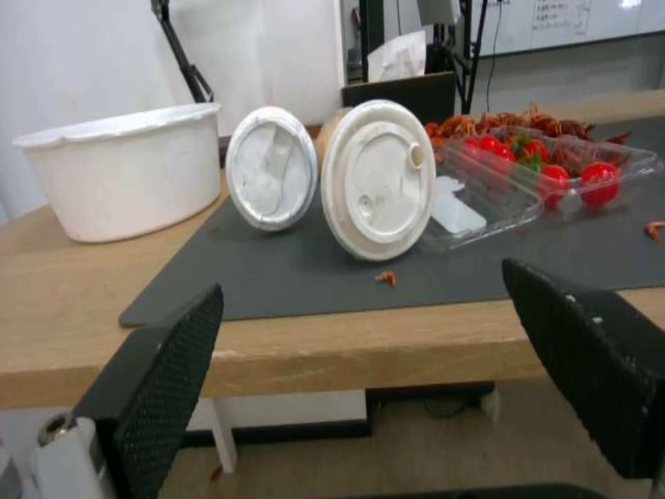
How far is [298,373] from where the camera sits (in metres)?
0.20

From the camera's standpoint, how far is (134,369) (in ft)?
0.26

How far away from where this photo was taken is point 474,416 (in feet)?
3.63

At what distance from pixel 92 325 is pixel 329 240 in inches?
7.59

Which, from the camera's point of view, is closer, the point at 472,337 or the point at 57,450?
the point at 57,450

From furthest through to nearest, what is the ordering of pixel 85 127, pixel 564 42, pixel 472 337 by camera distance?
pixel 564 42, pixel 85 127, pixel 472 337

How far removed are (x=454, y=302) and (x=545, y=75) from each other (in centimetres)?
297.2

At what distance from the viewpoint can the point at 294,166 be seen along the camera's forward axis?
1.019 feet

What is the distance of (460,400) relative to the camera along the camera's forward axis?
115.2 cm

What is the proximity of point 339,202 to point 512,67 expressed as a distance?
2832mm

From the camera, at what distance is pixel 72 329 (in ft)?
0.83

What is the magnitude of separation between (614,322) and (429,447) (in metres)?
1.08

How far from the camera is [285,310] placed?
230 millimetres

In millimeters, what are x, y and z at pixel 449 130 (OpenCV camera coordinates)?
(172, -132, 485)

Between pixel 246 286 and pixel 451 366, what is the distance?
0.15 m

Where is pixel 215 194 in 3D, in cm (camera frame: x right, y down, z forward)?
(-15.5, -5.9, 45.5)

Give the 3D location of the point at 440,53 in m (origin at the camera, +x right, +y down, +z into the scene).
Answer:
(0.648, -0.874, 1.966)

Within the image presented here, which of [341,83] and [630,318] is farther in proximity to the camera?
[341,83]

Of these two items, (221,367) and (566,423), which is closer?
(221,367)

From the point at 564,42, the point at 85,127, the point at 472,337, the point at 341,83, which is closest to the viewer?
the point at 472,337

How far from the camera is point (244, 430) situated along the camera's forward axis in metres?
1.10

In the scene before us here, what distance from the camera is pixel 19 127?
817mm

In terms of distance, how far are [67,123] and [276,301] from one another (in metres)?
0.86
